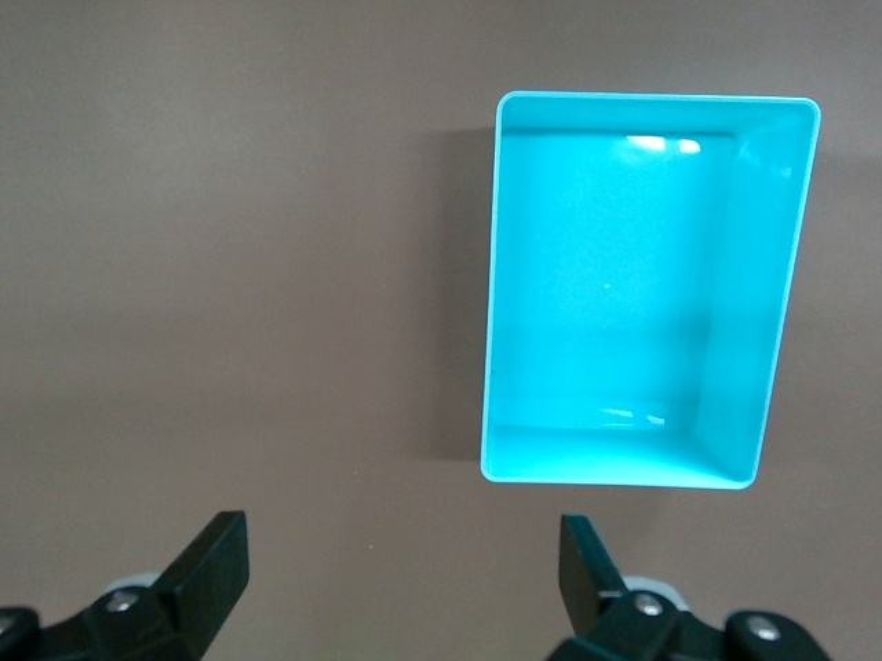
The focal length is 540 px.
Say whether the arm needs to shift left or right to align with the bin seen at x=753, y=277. right
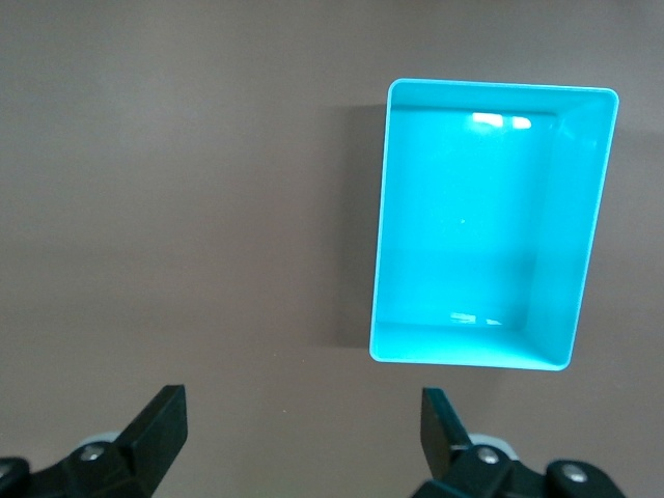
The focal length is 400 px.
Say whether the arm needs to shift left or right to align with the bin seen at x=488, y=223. right
